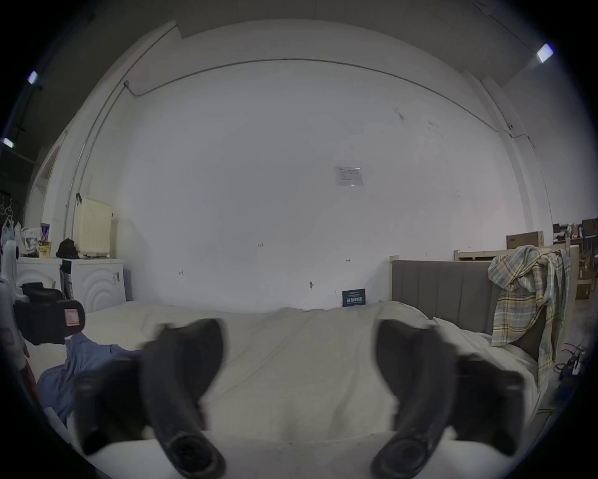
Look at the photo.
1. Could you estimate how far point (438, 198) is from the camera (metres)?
Looks like 1.314 m.
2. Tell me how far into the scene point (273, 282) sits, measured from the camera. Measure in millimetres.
Roughly 1181 mm.
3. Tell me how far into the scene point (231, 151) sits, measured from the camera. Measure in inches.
Roughly 49.5 in.
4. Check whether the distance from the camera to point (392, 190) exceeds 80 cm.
Yep
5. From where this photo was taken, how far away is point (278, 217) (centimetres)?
Approximately 122.8 cm.
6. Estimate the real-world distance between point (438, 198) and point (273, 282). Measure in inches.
About 64.9 in.
